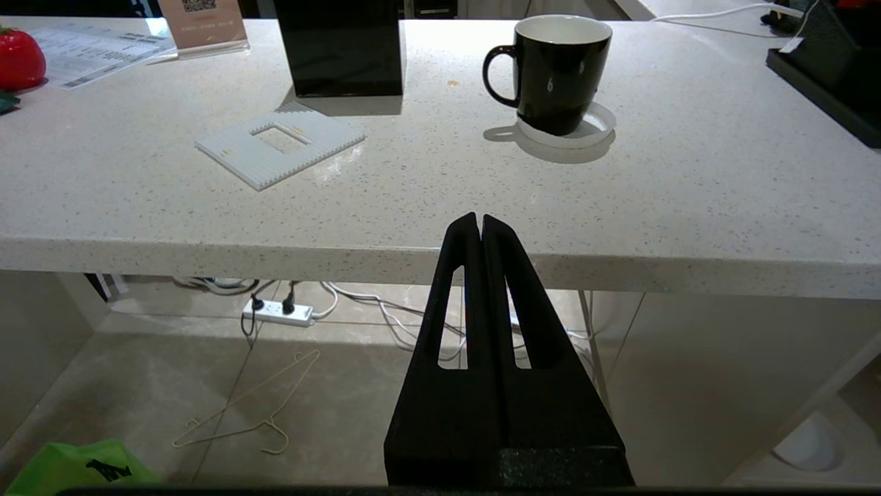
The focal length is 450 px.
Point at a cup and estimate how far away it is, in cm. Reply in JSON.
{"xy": [558, 50], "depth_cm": 40.5}
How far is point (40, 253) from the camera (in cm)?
36.8
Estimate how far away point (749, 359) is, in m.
0.55
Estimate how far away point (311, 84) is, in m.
0.54
